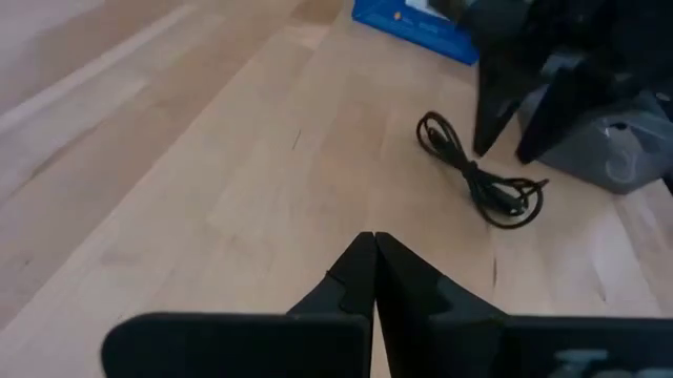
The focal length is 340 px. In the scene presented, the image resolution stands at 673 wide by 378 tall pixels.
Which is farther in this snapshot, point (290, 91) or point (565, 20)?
point (290, 91)

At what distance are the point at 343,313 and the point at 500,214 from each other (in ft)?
0.818

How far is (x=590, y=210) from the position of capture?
31.3 cm

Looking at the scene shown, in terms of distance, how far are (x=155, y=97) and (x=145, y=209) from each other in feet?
0.331

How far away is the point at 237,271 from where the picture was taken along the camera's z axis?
185 millimetres

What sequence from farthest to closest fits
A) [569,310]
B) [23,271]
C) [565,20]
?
[569,310]
[565,20]
[23,271]

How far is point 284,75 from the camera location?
311 millimetres

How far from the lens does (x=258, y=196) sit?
0.219 m

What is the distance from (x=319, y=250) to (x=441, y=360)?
15.9cm

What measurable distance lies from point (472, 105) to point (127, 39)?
338 mm

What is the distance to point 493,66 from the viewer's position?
0.728 ft

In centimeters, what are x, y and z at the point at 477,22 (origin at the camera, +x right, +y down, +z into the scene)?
(7.0, -8.6, 17.1)

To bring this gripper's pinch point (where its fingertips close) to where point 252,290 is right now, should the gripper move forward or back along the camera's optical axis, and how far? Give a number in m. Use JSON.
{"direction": "forward", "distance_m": 0.071}

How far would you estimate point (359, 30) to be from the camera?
1.352 ft

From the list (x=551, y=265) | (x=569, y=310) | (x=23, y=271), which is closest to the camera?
(x=23, y=271)

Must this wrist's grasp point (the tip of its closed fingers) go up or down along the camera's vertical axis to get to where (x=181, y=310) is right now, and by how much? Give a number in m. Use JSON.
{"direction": "down", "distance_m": 0.038}

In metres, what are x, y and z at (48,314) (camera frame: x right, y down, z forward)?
(-0.129, 0.054, 0.149)

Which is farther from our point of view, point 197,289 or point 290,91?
point 290,91

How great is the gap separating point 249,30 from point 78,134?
0.197 metres

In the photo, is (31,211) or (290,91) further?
(290,91)

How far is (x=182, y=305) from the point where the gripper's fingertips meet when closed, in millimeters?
111

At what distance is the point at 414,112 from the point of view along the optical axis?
0.333 metres

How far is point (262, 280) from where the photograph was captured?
18.6 cm

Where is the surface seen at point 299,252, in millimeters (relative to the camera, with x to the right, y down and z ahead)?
(-24, 36, 203)

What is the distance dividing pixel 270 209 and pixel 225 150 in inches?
2.23

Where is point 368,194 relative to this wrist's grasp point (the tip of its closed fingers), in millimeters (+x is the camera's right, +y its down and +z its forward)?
(11, -18, 138)

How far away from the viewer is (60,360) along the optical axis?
14.1cm
